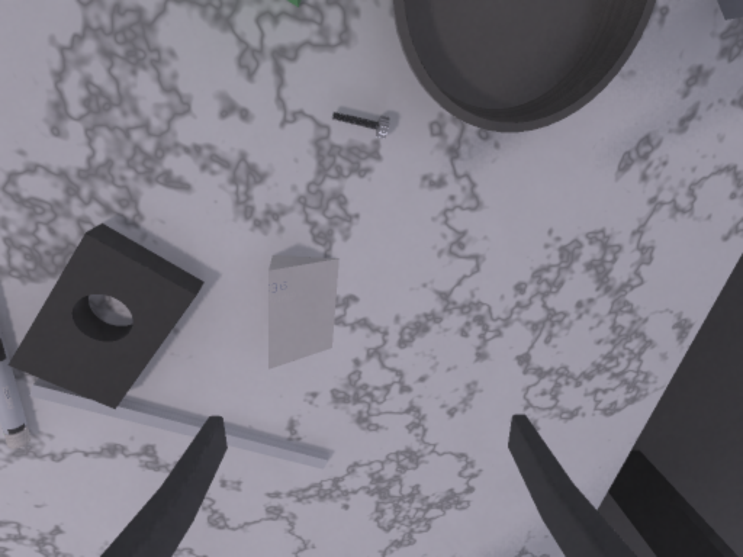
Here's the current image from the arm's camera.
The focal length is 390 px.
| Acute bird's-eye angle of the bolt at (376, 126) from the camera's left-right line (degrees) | 13° |
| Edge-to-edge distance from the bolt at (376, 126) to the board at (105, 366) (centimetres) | 13.0 cm |
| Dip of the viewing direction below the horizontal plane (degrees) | 64° |
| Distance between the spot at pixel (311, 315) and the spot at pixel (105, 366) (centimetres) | 13.3 cm |
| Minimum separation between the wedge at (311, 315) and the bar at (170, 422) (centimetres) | 8.0 cm |
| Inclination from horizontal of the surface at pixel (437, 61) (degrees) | 0° |
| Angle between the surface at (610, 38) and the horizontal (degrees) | 73° |
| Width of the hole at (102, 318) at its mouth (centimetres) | 3.3 cm |
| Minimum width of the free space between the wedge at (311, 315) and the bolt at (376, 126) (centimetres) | 8.0 cm |
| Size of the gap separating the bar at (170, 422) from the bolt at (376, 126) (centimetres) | 23.7 cm |
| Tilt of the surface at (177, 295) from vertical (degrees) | 88° |
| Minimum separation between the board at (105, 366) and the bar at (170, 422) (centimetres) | 0.7 cm |
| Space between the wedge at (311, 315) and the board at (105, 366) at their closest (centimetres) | 4.3 cm |
